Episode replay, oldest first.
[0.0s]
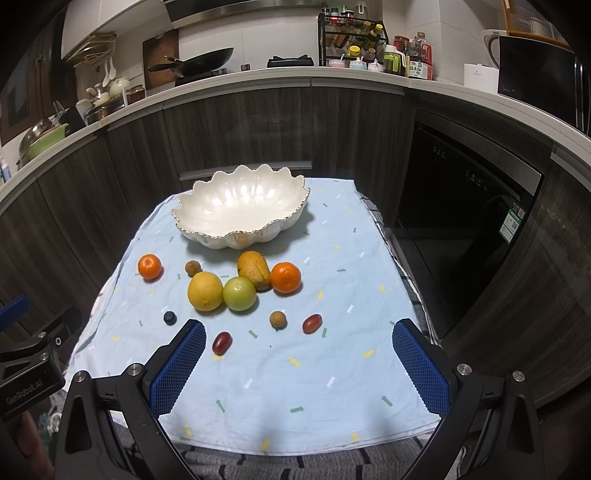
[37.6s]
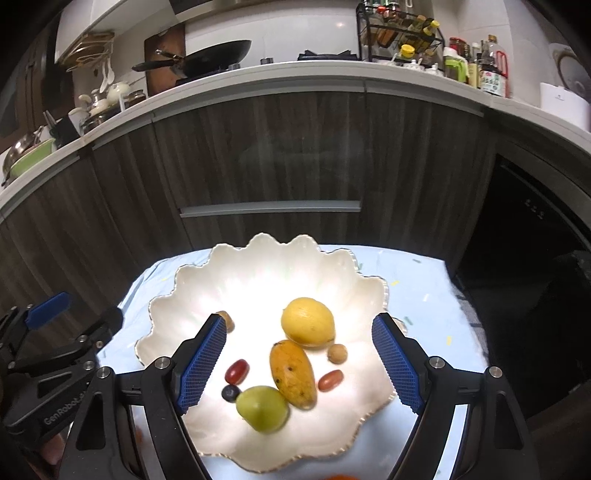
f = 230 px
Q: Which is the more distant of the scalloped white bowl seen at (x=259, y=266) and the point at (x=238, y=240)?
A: My answer is the point at (x=238, y=240).
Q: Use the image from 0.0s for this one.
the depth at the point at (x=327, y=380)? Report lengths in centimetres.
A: 24 centimeters.
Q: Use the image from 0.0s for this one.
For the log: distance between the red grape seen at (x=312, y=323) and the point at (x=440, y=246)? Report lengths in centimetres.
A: Just about 60 centimeters.
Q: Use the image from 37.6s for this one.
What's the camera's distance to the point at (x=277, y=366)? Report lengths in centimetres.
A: Somewhere near 20 centimeters.
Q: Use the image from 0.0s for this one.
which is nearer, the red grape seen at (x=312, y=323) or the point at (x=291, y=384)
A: The point at (x=291, y=384), I think.
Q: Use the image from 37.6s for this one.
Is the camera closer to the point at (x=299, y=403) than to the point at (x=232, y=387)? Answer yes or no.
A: yes
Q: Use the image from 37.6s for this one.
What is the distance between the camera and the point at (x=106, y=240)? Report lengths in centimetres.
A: The camera is 69 centimeters from the point at (x=106, y=240).
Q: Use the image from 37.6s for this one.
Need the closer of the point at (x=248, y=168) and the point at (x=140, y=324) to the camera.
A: Going with the point at (x=140, y=324).
